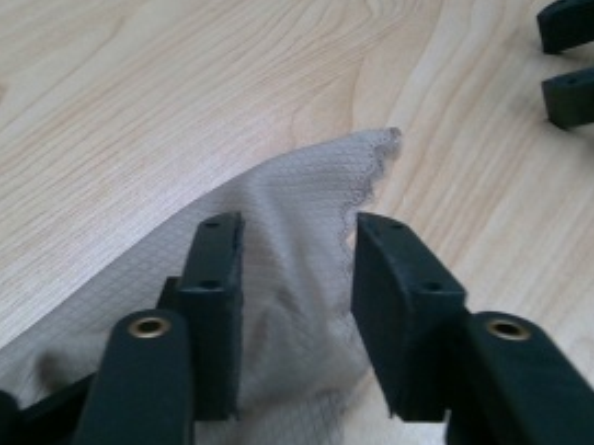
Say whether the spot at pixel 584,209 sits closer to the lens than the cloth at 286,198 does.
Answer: no
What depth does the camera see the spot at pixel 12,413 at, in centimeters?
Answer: 5.4
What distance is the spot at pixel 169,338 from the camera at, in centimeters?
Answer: 6.6
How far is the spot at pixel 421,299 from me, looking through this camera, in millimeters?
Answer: 76
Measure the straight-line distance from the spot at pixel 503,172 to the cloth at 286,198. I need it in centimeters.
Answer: 9.6
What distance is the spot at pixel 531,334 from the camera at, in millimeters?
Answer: 72
